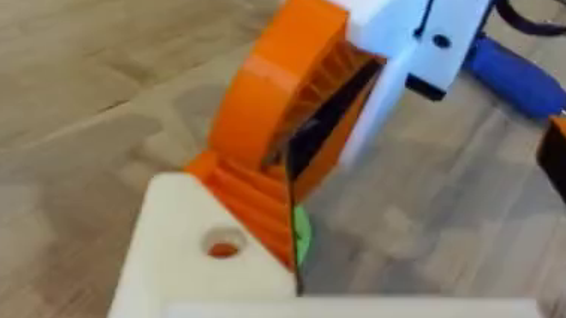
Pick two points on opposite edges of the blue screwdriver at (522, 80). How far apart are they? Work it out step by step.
Real size: about 4.7 cm
Edge pixels: (507, 102), (534, 65)
Size in pixels = sqrt((534 - 507)^2 + (102 - 65)^2) = 46 px
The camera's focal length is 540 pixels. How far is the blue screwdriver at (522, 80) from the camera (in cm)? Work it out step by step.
Distance = focal length * real size / size in pixels = 540 * 4.7 / 46 = 55.2 cm
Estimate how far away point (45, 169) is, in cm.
35.5
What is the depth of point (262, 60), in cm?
14.5
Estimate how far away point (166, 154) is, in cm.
39.3
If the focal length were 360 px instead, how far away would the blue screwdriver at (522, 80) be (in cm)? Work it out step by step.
Distance = focal length * real size / size in pixels = 360 * 4.7 / 46 = 36.8 cm
